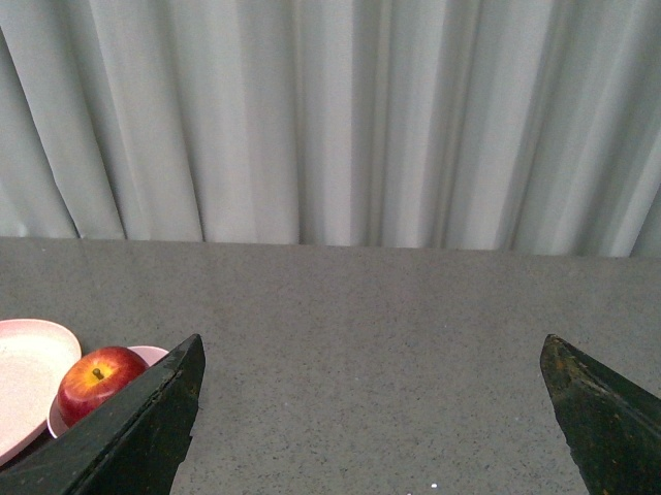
Left or right: which way must the jaws travel to line up with the apple?
Answer:
Left
distance camera the apple
Answer:
~36.0 cm
